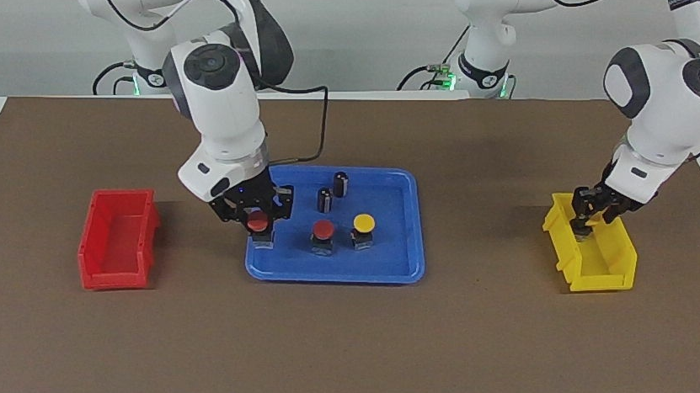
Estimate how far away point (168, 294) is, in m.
0.946
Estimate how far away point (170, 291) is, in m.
0.951
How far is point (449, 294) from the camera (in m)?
0.958
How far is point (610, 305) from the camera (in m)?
0.947
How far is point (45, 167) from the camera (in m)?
1.108
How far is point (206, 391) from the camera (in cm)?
84.8
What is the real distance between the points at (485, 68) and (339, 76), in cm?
81.3
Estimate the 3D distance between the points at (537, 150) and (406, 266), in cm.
43.9
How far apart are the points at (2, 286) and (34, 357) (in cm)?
16.2
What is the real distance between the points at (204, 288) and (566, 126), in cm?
89.5
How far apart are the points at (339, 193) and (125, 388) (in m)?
0.529
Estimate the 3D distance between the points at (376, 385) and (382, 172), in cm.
43.4
